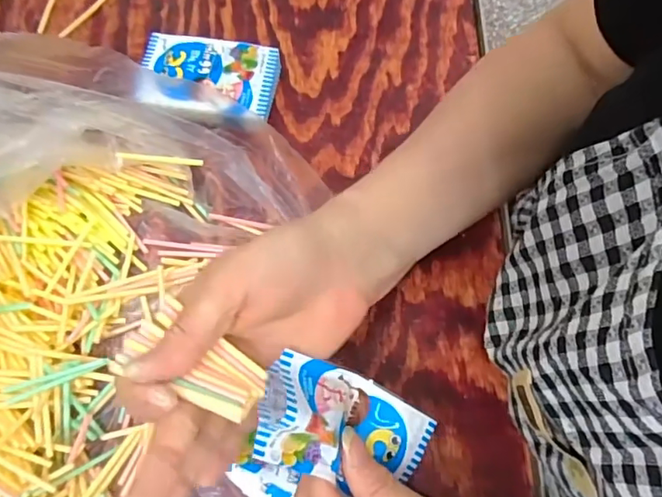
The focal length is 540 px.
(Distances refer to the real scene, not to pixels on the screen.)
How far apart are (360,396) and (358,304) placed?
0.05 m

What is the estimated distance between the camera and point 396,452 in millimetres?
290

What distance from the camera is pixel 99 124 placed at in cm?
35.4

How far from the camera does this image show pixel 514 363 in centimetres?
27.5

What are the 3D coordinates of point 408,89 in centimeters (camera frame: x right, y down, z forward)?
(6.5, -13.3, 45.6)

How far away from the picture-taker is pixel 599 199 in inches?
8.89

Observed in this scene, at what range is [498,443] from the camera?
1.189ft

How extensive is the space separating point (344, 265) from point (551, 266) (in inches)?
3.79

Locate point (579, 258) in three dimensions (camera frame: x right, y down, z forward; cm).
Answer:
(10.7, 0.4, 23.6)

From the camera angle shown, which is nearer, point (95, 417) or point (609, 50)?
point (609, 50)

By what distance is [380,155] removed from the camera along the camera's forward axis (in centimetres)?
43.4

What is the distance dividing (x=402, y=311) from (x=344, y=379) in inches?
4.67

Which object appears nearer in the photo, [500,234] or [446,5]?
[500,234]

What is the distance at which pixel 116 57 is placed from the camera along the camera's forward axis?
32.7cm

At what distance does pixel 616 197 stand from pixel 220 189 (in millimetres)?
267

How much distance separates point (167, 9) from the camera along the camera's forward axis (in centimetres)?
47.7

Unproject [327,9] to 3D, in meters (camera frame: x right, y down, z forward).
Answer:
(-0.003, -0.210, 0.476)

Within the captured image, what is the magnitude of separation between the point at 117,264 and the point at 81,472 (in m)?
0.14

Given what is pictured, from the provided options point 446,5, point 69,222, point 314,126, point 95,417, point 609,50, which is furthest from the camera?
point 446,5

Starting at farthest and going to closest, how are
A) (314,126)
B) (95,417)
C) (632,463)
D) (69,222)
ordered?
1. (314,126)
2. (69,222)
3. (95,417)
4. (632,463)

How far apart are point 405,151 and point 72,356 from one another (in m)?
0.25

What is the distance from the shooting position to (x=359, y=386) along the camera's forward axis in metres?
0.28

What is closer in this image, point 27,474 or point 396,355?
point 27,474
